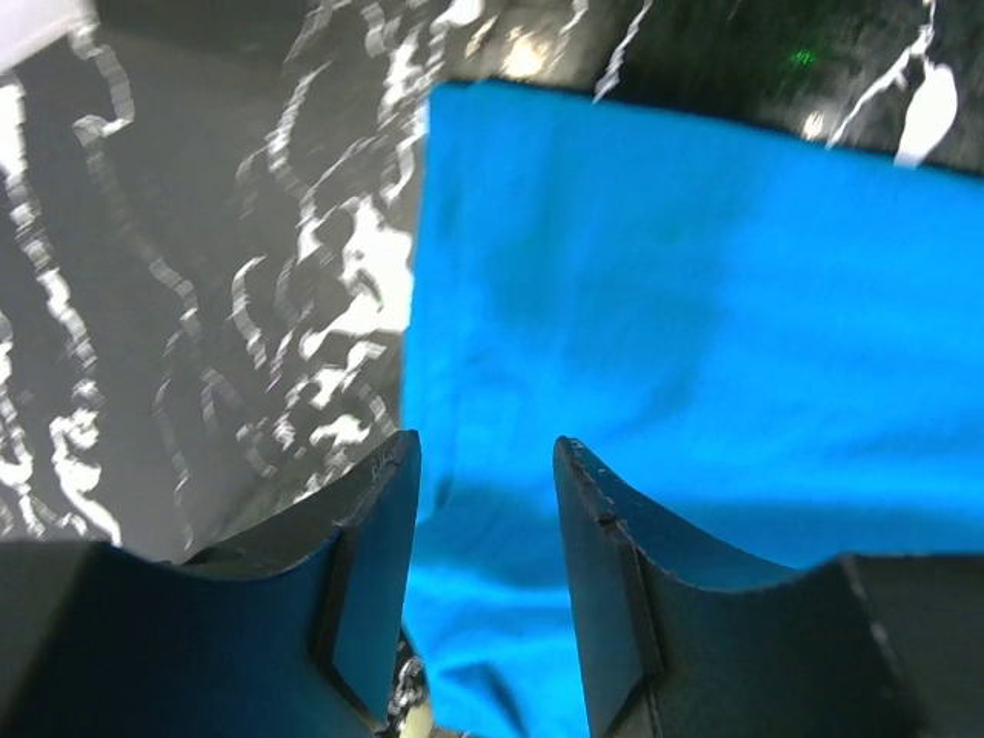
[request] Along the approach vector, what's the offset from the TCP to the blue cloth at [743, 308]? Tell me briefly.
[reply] Approximately 26 mm.
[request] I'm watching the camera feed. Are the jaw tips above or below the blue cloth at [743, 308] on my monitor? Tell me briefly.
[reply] The jaw tips appear below the blue cloth at [743, 308] in the frame.
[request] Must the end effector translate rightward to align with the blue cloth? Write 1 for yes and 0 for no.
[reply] 1
